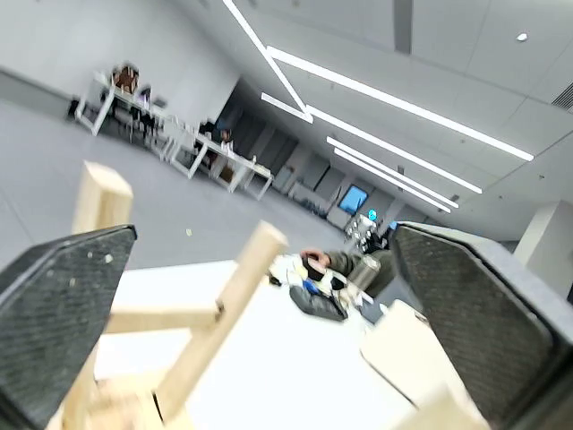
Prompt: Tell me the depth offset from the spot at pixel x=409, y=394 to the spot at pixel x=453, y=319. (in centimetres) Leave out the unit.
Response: -55.9

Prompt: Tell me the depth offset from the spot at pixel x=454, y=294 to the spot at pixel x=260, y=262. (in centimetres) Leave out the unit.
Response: 16.8

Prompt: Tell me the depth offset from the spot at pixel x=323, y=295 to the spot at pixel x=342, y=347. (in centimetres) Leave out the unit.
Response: -14.0

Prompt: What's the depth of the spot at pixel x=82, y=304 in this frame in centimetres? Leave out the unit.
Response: 7.7

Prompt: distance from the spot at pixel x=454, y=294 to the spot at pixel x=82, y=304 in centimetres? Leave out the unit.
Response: 10.3

